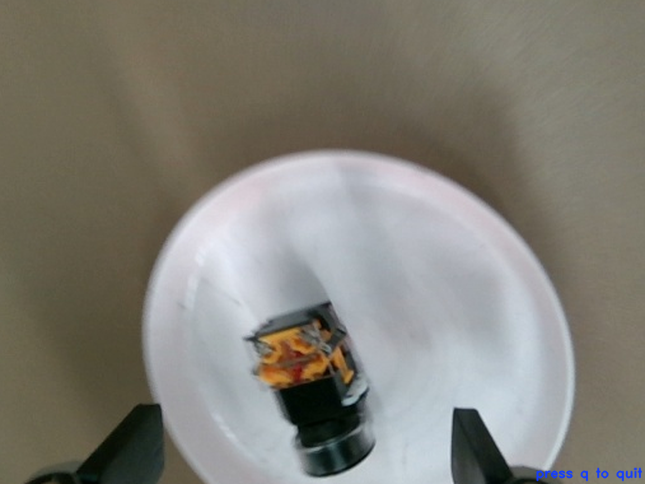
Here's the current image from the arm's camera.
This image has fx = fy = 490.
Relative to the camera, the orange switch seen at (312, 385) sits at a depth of 8 inches.
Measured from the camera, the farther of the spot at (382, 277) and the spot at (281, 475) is the spot at (281, 475).
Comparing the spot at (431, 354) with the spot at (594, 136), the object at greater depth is the spot at (431, 354).
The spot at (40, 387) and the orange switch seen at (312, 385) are 7 inches apart.
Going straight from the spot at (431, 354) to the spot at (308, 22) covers 6 inches.
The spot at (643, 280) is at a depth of 7 inches.
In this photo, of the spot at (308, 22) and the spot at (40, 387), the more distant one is the spot at (40, 387).
